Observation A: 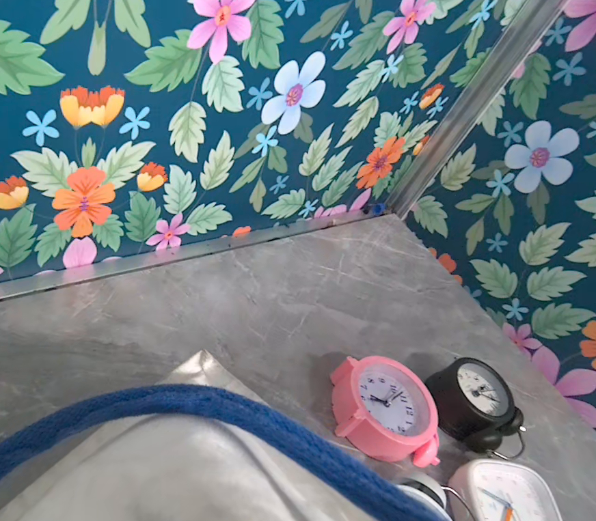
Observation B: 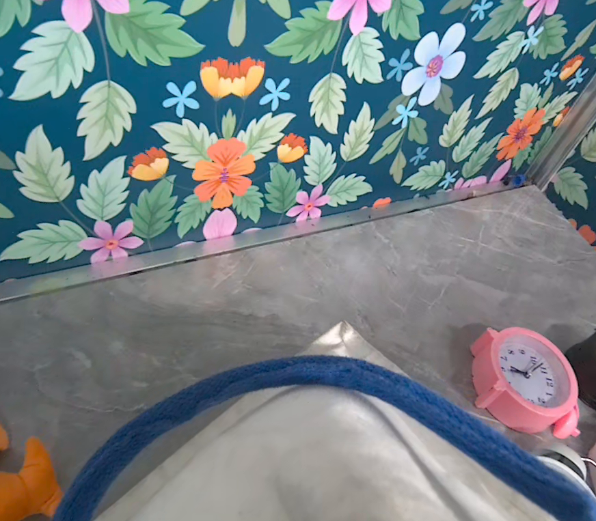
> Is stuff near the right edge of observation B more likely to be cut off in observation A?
no
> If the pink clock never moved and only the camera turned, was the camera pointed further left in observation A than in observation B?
no
